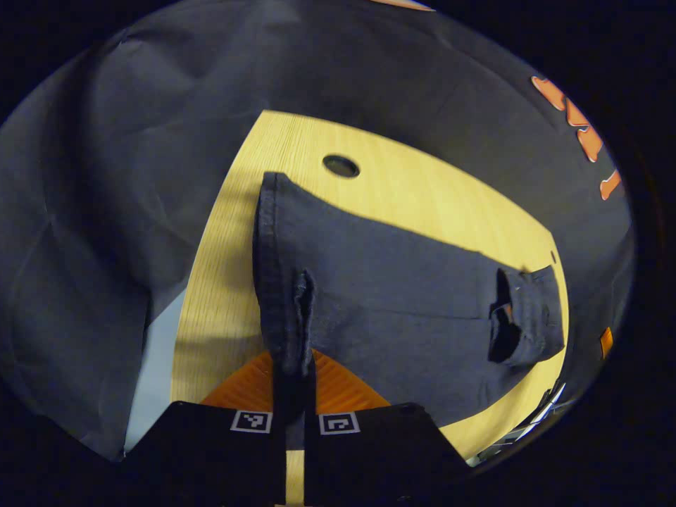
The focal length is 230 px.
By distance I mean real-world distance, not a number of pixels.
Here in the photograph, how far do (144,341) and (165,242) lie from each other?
481mm

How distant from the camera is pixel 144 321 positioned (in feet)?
1.765

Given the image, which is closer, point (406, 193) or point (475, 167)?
point (406, 193)

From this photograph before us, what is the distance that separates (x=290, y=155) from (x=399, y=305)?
0.278 meters

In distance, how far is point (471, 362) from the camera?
222mm

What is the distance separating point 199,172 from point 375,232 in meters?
0.461

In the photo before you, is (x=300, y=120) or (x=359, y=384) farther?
(x=300, y=120)

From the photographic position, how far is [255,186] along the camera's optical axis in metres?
0.254

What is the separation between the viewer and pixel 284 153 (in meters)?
0.306

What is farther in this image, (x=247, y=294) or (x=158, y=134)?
(x=158, y=134)

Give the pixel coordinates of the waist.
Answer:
[524,317]

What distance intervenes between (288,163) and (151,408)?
1063mm

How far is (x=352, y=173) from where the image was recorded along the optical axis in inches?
13.18

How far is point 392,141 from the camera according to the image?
1.466 feet

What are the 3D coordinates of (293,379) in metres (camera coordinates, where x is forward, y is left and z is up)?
(0.102, 0.021, -0.077)

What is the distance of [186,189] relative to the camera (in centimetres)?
46.4

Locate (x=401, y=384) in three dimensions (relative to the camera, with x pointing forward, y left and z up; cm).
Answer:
(18.5, -7.1, -14.5)

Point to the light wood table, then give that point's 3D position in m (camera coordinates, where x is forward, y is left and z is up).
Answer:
(408, 197), at (0.357, -0.122, 0.105)

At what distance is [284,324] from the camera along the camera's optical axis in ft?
0.521
